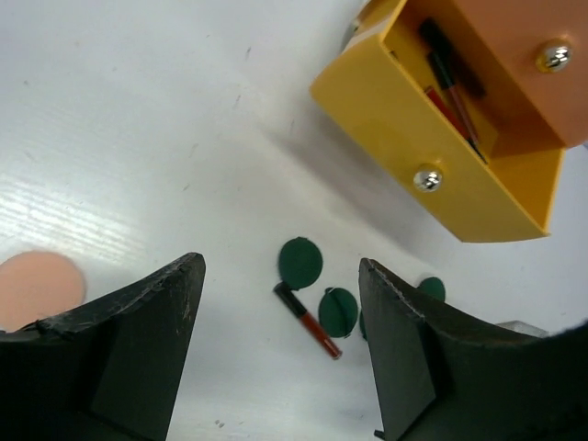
Depth comparison between the spot at (471, 152) and the spot at (210, 112): which is farther?
the spot at (210, 112)
Pick the nearer of the spot at (235, 296) and the spot at (416, 226).
the spot at (235, 296)
In this photo, does the spot at (558, 85) lie less than 110 millimeters from the point the shot was taken from?
no
How much distance separates the camera from the spot at (39, 146)?
271 millimeters
From the camera, how far is the spot at (310, 241)?
377 millimeters
